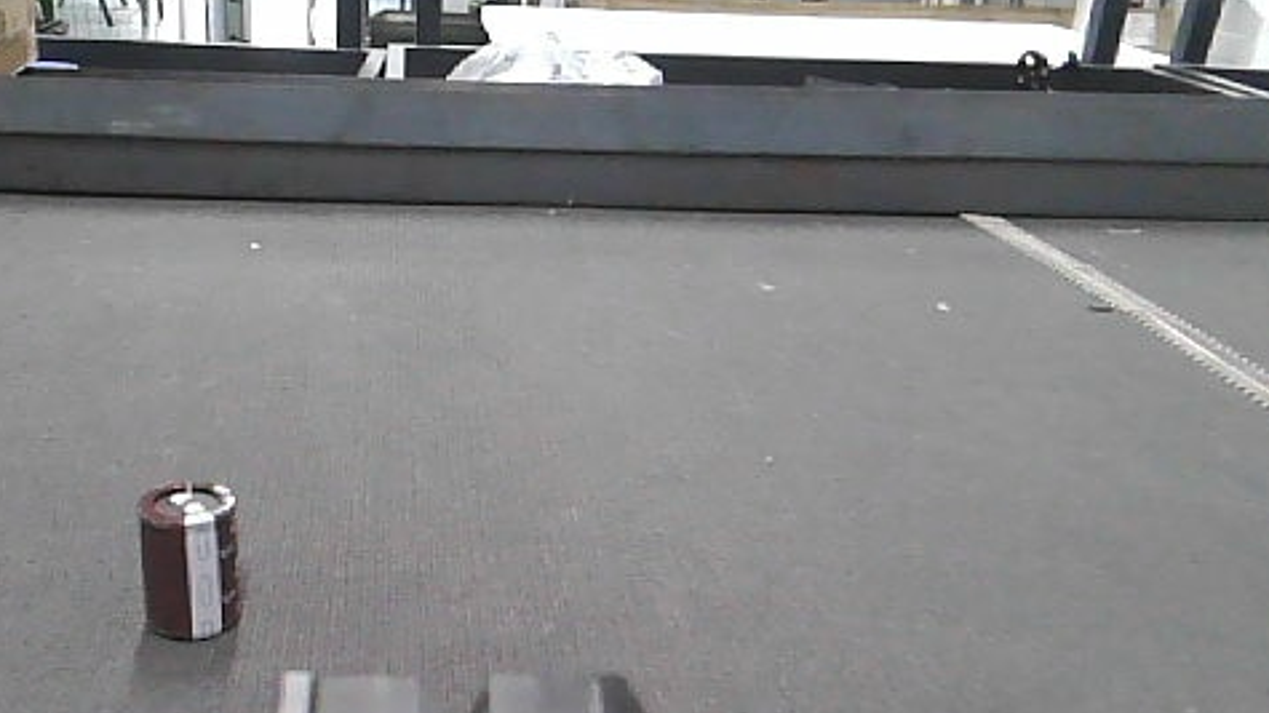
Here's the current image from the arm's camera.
[request] open gripper how much for the cylindrical capacitor?
(a) 2.9 centimetres (b) 4.5 centimetres
[reply] a
[request] Before I go further, how long is the cylindrical capacitor?
(a) 5.0 centimetres (b) 9.5 centimetres (c) 2.6 centimetres
[reply] a
